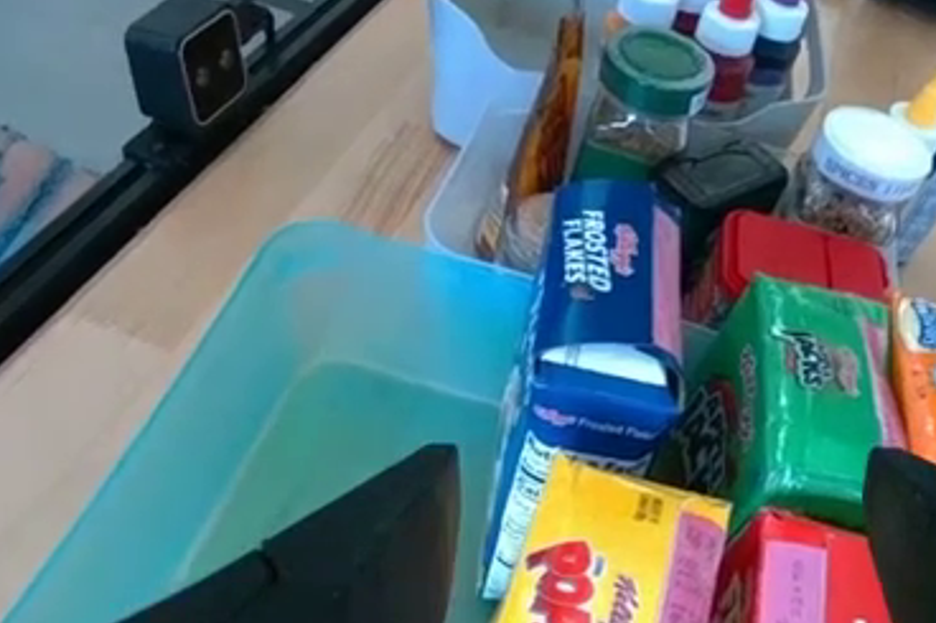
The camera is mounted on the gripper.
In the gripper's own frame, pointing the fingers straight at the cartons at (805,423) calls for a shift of 4 cm to the right and 3 cm down.
